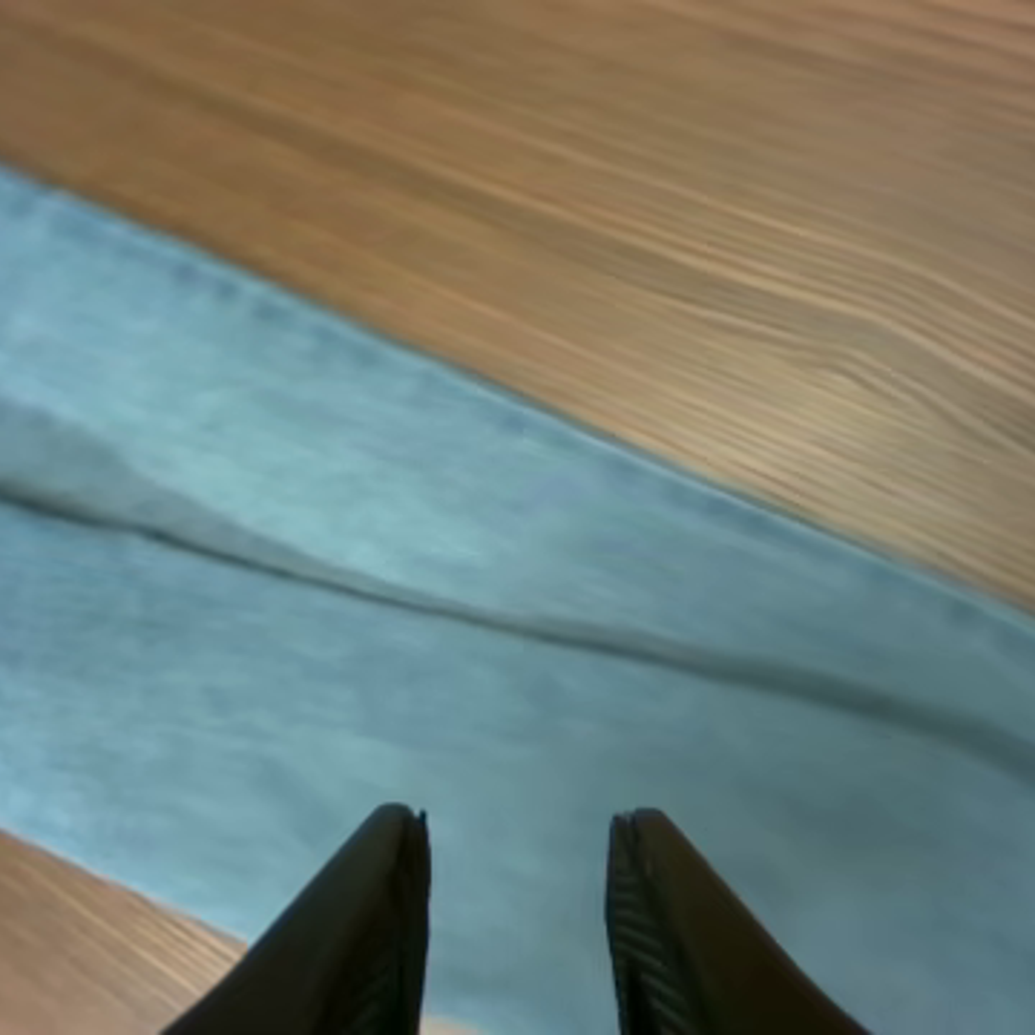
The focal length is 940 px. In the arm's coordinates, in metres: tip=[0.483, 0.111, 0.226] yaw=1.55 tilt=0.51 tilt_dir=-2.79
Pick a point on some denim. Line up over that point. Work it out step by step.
Denim: pixel (173, 573)
Going straight down, the gripper lands at: (653, 643)
Gap right in the picture ≈ -0.187 m
Gap up in the picture ≈ 0.022 m
Picture right, in the arm's axes = (cos(yaw), sin(yaw)) = (cos(1.55), sin(1.55)) = (0.021, 1.000)
Picture up, in the arm's axes = (-sin(yaw), cos(yaw)) = (-1.000, 0.021)
Move = gap right · picture right + gap up · picture up = -0.187 · (0.021, 1.000) + 0.022 · (-1.000, 0.021) = (-0.026, -0.187) m
New position = tip + move = (0.483, 0.111) + (-0.026, -0.187) = (0.457, -0.076) m
Distance to move = √((-0.026)² + (-0.187)²) = 0.189 m
Lined up before moving (within 0.02 m)? 0.189 ≥ 0.02, so no
